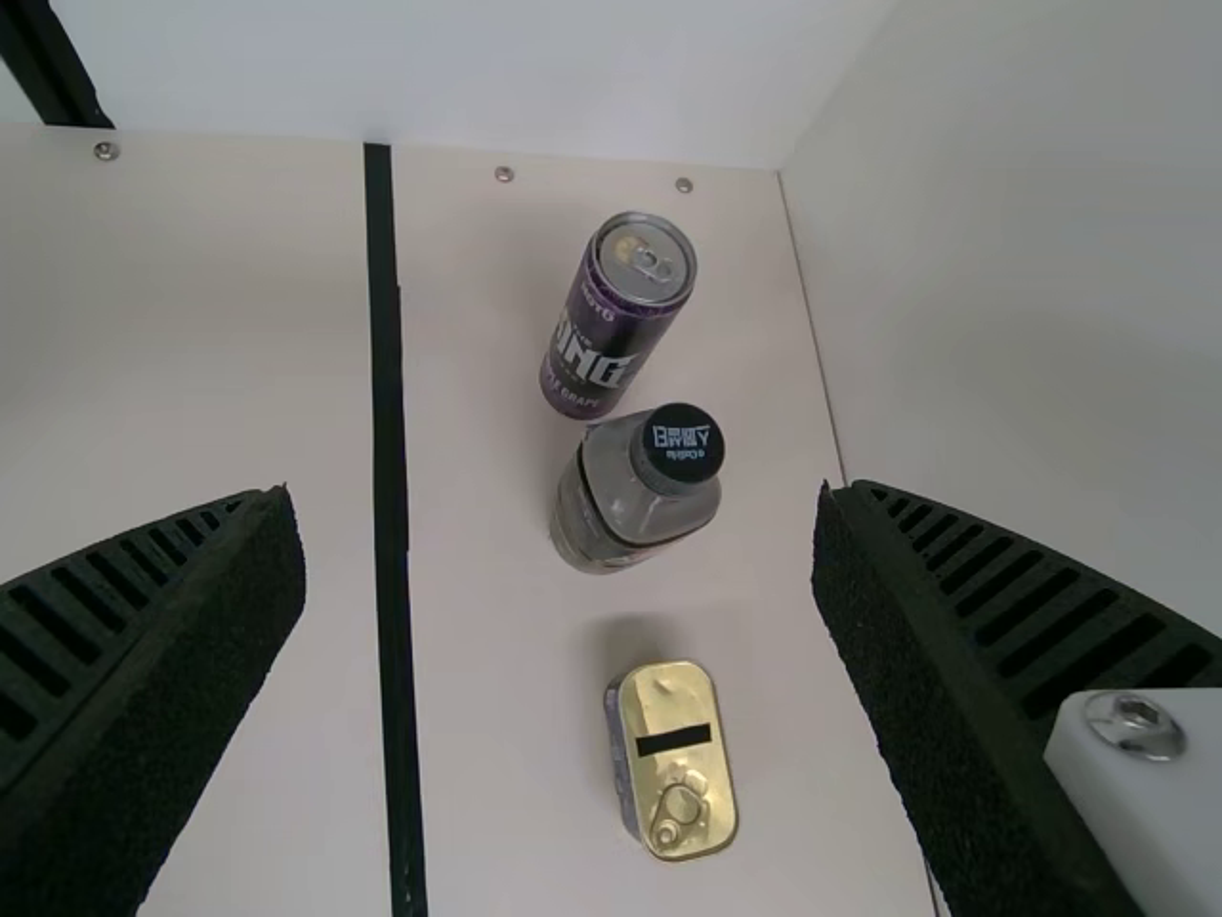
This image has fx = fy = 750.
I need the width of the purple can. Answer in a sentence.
The purple can measures 0.053 metres across.
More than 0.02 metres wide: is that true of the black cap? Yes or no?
Yes.
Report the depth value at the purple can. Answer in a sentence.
The camera is separated from the purple can by 0.368 metres.
